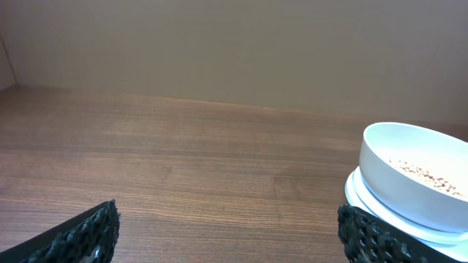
Q1. If the end effector travels 0.14 metres straight along where it's pointed, does it stop short of the bowl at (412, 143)? Yes or no?
A1. yes

Q2. Lateral shift needed to align the end effector with the bowl, in meters? A rough figure will do.
A2. right: 0.27 metres

